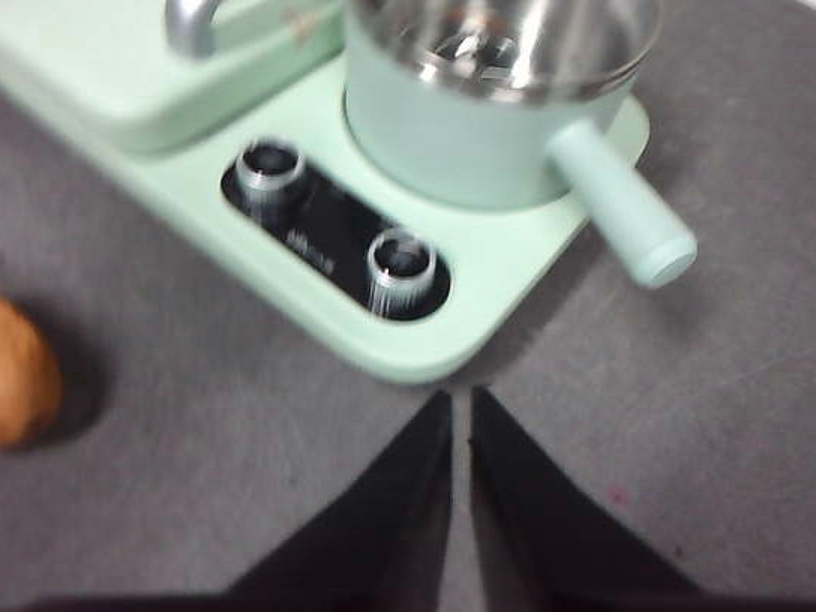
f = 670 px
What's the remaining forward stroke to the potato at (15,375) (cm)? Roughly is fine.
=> 15 centimetres
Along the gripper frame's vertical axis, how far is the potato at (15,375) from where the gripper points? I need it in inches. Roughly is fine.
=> 3 inches down
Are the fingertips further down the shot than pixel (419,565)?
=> no
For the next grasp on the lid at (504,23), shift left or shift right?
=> right
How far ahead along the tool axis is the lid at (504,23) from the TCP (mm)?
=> 300 millimetres
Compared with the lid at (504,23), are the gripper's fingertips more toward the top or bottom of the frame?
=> bottom
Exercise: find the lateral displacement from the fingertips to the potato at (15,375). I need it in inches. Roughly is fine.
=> 7 inches to the left
